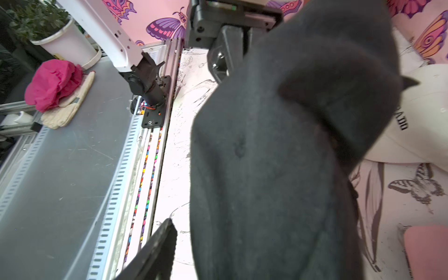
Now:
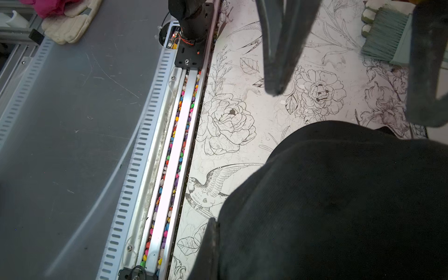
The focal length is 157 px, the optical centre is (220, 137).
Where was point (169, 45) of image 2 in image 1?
[138, 112]
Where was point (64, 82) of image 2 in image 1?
[54, 158]
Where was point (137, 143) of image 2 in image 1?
[110, 198]
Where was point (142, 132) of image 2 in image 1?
[115, 188]
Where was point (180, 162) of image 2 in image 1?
[147, 209]
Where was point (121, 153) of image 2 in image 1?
[97, 211]
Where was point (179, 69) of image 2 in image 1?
[145, 129]
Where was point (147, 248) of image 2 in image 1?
out of view
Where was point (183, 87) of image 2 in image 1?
[149, 143]
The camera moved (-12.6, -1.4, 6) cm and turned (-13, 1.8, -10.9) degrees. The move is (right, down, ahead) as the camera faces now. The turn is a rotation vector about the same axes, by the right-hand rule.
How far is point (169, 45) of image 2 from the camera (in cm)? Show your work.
In image 1: (138, 112)
Lens distortion: small, but non-square pixels can throw off triangulation
Estimated depth ~ 42.7 cm
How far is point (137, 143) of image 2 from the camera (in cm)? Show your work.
In image 1: (110, 198)
Lens distortion: small
With the camera's turn undone = (110, 198) rotated by (13, -1.8, 10.9) degrees = (102, 139)
Disparity in x = 102 - 137 = -35 px
Pixels from centre = 102 - 220 = -118 px
Depth = (focal length * move right - pixels from centre * move ahead) / disparity = (157 * (-12.6) - (-118) * 6) / (-35) = (-1978.2 - (-708)) / (-35) = -1270.2 / (-35) = 36.3 cm
